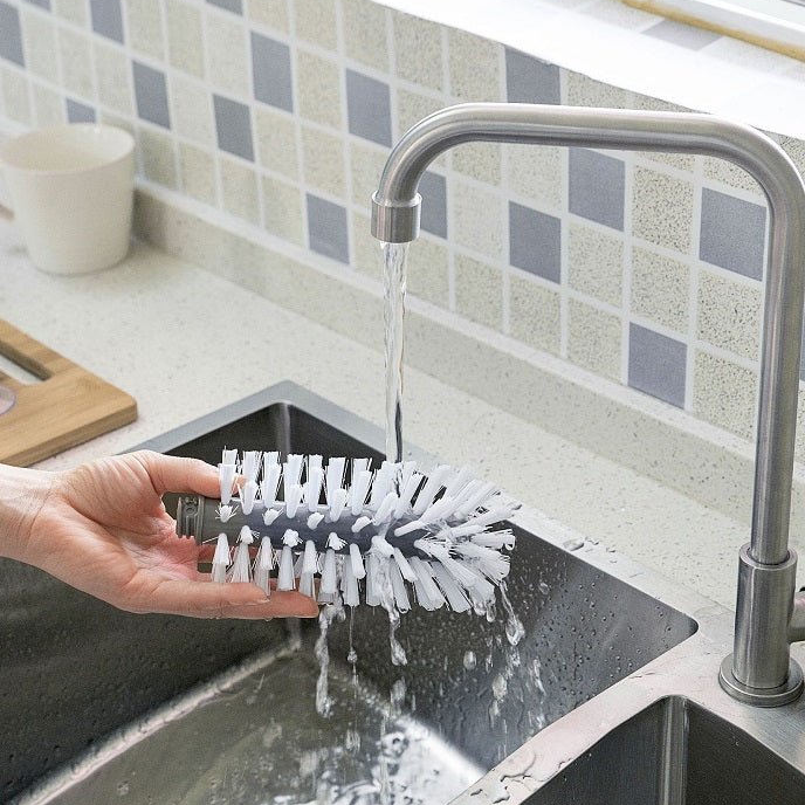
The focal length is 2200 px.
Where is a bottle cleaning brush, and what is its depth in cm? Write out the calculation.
Position in the image: (355, 530)
Endpoints: (179, 509), (511, 547)
Span in pixels = sqrt((511 - 179)^2 + (547 - 509)^2) = 334 px
Actual span ≈ 16.6 cm
Distance from the camera = focal length * actual span / span in pixels = 2200 * 16.6 / 334 = 109.3 cm
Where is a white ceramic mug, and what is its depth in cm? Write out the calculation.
Position in the image: (67, 194)
Endpoints: (31, 132), (109, 266)
Span in pixels = sqrt((109 - 31)^2 + (266 - 132)^2) = 155 px
Actual span ≈ 10.9 cm
Distance from the camera = focal length * actual span / span in pixels = 2200 * 10.9 / 155 = 154.7 cm
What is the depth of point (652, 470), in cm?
130.7
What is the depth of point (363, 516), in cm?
107.9
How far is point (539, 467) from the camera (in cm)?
132.0
